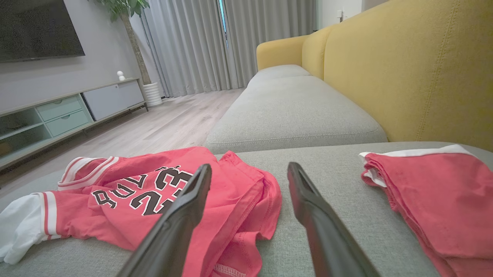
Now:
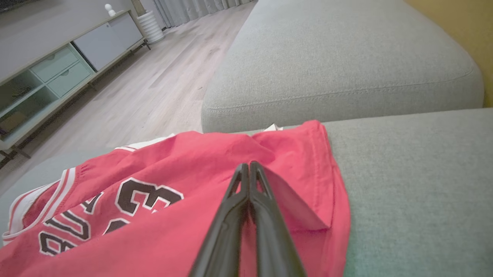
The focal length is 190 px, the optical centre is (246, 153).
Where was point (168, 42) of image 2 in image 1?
[165, 108]
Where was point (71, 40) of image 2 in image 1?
[81, 92]
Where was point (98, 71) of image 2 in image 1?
[96, 121]
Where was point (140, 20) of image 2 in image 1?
[145, 88]
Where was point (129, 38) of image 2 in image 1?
[132, 100]
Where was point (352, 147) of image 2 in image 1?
[303, 152]
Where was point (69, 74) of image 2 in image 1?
[69, 119]
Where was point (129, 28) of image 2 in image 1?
[134, 92]
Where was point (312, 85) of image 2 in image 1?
[283, 132]
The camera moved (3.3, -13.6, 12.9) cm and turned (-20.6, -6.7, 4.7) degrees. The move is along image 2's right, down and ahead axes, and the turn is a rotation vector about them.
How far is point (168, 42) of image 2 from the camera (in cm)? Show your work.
Same point in image 1: (165, 108)
Lens distortion: small
Corrected for the turn = (165, 108) rotated by (20.6, 6.7, -4.7) degrees = (173, 37)
Shift in x = 173 - 168 = 5 px, too small to triangulate
Depth ≈ 250.2 cm
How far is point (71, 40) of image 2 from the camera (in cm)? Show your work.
Same point in image 1: (81, 92)
Lens distortion: too large to triangulate
Depth ≈ 163.0 cm
